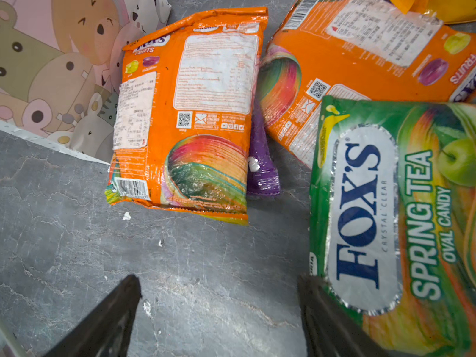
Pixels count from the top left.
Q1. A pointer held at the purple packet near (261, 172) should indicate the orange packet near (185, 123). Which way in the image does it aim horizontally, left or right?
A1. left

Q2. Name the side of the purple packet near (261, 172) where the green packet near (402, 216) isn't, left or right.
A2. left

